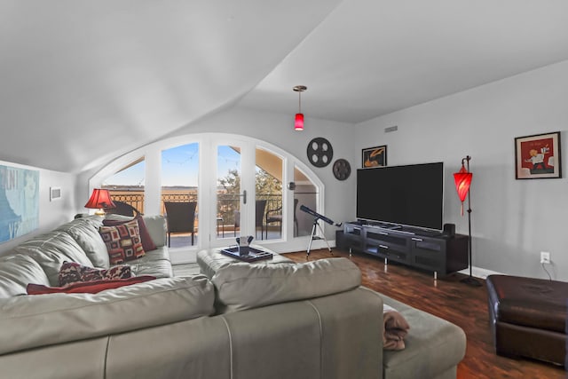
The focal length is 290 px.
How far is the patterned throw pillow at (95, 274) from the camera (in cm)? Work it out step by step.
Edges: (58, 275), (130, 266)
True size ~ 35.2 cm
Size in the image = sqrt((130 - 58)**2 + (275 - 266)**2) = 73 px
Distance = focal length * true size / size in the image = 290 * 35.2 / 73 = 139.8 cm
